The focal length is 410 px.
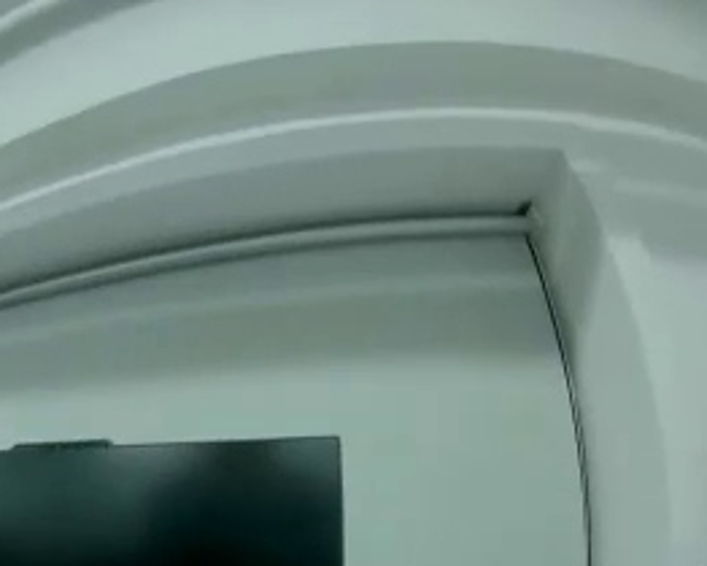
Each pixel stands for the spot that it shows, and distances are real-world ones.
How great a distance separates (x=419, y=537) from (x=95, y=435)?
0.663m

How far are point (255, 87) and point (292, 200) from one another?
0.256 meters

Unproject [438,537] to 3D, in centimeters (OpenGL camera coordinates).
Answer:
(17.6, -40.9, -64.8)

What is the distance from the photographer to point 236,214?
83.6cm

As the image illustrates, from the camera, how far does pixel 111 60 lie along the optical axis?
0.885 m

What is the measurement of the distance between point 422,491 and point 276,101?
2.658 ft

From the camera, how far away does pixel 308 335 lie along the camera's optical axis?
2.730 feet

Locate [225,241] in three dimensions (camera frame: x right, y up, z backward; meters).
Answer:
(-0.265, 0.099, -0.888)

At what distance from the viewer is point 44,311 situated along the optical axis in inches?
32.78

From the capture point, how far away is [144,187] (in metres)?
0.748

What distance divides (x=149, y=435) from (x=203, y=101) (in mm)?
710

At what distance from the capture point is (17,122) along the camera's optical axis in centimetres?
77.8

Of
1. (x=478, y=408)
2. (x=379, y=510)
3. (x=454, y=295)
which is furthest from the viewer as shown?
(x=454, y=295)

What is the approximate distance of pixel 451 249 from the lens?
0.966m

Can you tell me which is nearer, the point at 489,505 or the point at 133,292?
the point at 489,505

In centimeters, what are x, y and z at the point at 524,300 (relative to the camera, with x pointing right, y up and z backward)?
(35.2, -2.3, -91.6)

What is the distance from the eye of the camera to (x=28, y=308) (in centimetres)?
83.5

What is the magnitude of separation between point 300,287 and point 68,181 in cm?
55.1

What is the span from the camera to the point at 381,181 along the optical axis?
85.4 cm

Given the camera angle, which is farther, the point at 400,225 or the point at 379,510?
the point at 400,225

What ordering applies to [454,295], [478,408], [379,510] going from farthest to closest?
1. [454,295]
2. [478,408]
3. [379,510]

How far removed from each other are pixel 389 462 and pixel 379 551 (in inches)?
6.16
